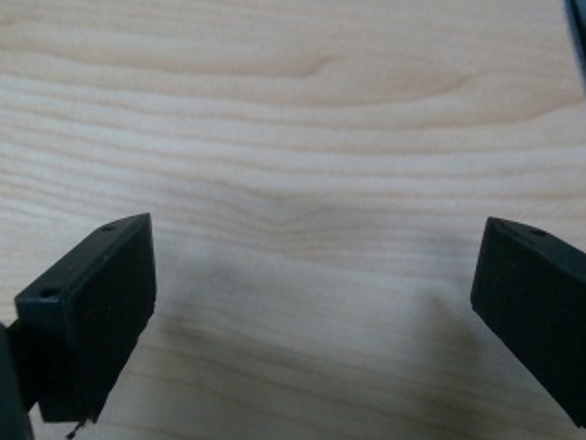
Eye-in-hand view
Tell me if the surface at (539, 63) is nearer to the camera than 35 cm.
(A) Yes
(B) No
A
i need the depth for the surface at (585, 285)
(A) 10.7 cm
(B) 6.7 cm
B
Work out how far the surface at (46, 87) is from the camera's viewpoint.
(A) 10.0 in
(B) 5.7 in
B
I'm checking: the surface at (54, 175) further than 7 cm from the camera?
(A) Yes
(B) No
A
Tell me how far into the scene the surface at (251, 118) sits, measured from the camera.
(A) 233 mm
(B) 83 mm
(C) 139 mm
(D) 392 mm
C
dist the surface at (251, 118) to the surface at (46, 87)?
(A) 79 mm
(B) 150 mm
A
